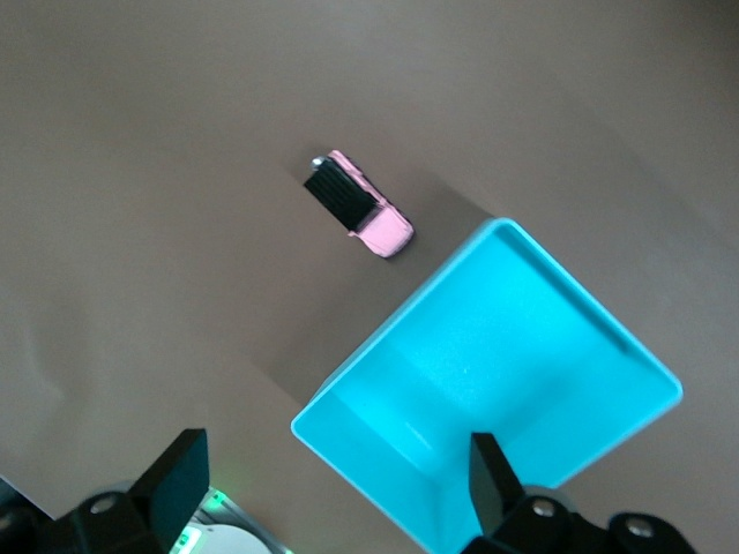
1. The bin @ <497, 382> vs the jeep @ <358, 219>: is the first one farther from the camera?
yes
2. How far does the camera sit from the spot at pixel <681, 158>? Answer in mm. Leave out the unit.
401
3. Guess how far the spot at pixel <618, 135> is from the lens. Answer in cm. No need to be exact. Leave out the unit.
41
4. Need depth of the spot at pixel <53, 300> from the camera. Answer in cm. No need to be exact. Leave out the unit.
56
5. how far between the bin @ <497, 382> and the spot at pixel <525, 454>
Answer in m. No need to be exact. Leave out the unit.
0.08
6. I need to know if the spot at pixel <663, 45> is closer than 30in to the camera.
yes
